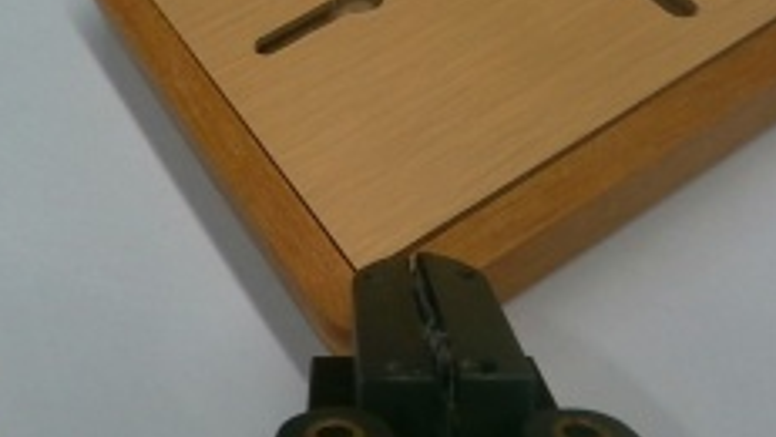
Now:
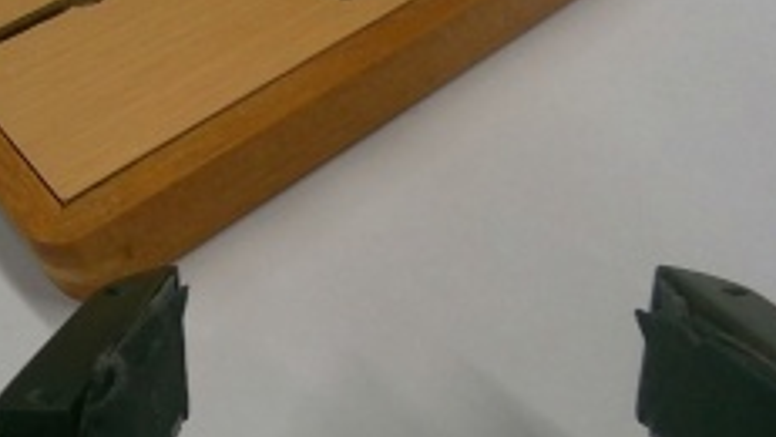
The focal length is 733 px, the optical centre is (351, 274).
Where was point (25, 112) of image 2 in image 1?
[305, 150]
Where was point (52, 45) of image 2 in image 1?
[328, 62]
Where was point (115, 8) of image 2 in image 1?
[398, 15]
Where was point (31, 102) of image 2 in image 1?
[312, 137]
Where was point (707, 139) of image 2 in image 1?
out of view
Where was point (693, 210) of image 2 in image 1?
out of view
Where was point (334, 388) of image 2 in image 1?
out of view
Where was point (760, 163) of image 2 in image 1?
out of view
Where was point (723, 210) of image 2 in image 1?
out of view
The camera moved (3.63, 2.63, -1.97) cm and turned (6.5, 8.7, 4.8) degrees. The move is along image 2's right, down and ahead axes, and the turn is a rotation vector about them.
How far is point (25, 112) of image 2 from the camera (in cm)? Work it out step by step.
Same point in image 1: (305, 150)
Lens distortion: small
With the camera's turn undone = (305, 150) rotated by (-6.5, -8.7, -4.8) degrees = (186, 242)
Disparity in x = 186 - 25 = 161 px
Pixels from centre = 186 - 351 = -165 px
Depth = (focal length * move right - pixels from centre * move ahead) / disparity = (733 * 3.63 - (-165) * (-1.97)) / 161 = (2660.79 - 325.05) / 161 = 2335.74 / 161 = 14.5 cm
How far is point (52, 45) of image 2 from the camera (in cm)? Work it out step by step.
Same point in image 1: (328, 62)
Lens distortion: small
With the camera's turn undone = (328, 62) rotated by (-6.5, -8.7, -4.8) degrees = (203, 154)
Disparity in x = 203 - 52 = 151 px
Pixels from centre = 203 - 351 = -148 px
Depth = (focal length * move right - pixels from centre * move ahead) / disparity = (733 * 3.63 - (-148) * (-1.97)) / 151 = (2660.79 - 291.56) / 151 = 2369.23 / 151 = 15.7 cm
